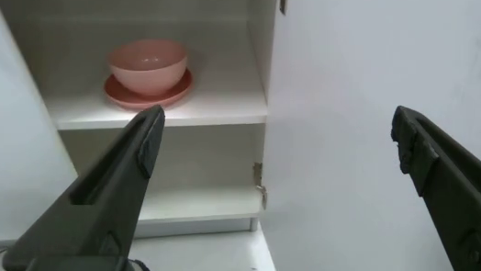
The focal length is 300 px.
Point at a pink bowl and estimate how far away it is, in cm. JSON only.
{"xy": [147, 62], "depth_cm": 59.0}
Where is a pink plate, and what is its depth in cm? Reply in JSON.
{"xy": [127, 98], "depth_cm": 52.4}
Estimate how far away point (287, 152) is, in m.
0.435
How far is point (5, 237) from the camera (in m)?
0.632
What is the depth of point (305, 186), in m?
0.383
